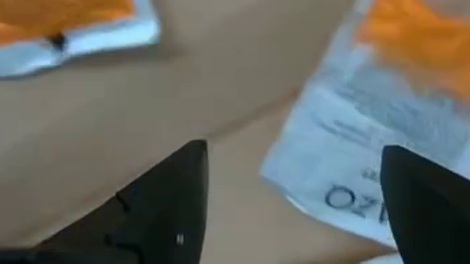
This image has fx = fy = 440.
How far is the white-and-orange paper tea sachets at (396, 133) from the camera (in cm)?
14.4
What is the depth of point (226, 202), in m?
0.154
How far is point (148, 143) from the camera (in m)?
0.149
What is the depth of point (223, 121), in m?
0.146
